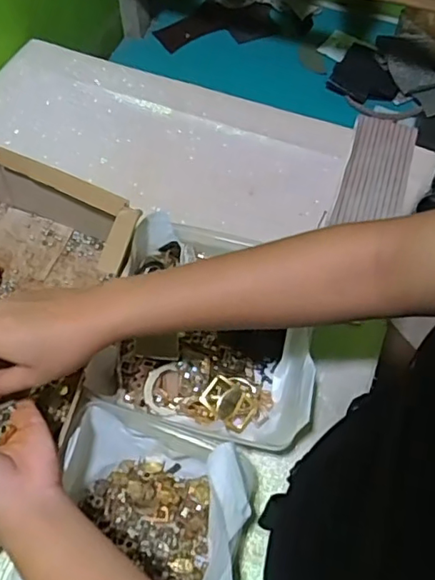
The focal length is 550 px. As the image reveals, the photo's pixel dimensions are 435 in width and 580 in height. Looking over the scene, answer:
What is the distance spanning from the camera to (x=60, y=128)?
720 millimetres

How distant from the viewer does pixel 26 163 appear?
569 mm

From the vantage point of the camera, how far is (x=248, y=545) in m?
0.52

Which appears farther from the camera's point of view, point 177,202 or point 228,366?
point 177,202

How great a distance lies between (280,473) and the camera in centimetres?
54.6

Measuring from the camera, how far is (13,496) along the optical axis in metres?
0.40

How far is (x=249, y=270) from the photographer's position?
15.39 inches

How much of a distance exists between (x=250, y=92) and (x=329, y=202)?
0.41 meters

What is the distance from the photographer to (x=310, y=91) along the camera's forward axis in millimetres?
961

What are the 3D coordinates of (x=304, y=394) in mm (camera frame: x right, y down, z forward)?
(75, 87, 500)

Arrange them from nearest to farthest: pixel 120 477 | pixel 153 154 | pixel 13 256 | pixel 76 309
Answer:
pixel 76 309 < pixel 120 477 < pixel 13 256 < pixel 153 154

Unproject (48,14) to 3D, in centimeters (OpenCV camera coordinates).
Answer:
(-28.5, -46.3, 85.9)

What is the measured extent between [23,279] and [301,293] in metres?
0.36

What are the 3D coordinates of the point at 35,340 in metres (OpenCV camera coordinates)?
(-0.125, 0.032, 0.384)

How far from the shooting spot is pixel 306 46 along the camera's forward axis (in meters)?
1.00

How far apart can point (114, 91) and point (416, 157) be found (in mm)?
418

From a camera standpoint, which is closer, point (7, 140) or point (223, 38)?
point (7, 140)

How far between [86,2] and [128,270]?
24.35 inches

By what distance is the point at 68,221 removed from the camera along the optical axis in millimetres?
644

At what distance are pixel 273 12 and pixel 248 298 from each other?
87.9 centimetres

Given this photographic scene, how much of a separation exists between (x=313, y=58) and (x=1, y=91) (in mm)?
567

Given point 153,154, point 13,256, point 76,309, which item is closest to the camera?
point 76,309

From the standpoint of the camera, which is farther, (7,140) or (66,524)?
(7,140)
